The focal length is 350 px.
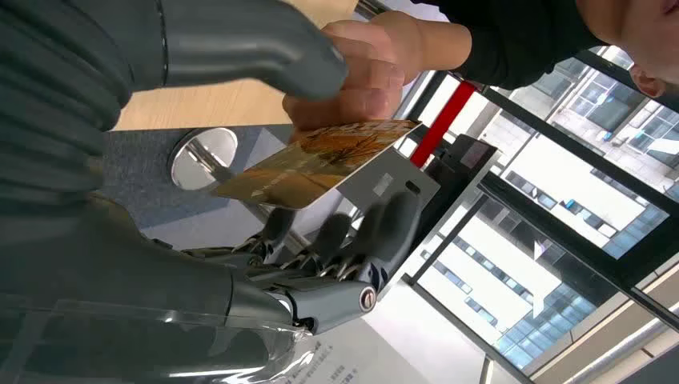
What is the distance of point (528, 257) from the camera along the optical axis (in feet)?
11.00

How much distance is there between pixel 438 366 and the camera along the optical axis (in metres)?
2.96

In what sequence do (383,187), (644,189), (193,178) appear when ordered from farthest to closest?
(644,189) → (193,178) → (383,187)

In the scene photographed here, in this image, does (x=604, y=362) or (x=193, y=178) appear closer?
(x=193, y=178)

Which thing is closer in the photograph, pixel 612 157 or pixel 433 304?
pixel 612 157

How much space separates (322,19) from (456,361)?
132.35 inches

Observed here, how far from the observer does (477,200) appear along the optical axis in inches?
141.68

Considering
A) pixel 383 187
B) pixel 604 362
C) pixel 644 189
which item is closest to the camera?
pixel 383 187

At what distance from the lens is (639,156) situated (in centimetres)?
270.7

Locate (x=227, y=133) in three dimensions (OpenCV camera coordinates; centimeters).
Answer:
(-52.8, -30.0, 163.6)

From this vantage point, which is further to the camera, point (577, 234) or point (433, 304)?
point (433, 304)

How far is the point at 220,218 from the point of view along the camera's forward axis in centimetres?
210.5

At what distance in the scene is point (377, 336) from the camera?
2944 millimetres

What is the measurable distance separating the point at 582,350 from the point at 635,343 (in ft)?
1.35

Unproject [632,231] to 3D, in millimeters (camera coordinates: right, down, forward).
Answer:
(2355, 283, 2737)

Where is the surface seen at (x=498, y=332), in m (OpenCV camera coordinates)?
(1.632, 1.397, 3.514)

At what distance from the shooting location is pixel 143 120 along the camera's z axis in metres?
0.36

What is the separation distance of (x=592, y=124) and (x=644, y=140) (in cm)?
37.0

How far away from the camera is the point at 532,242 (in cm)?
331.9

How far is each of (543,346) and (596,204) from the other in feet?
4.91

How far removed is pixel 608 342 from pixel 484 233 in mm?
1427

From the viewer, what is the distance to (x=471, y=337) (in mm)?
3554

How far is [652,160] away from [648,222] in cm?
48.4
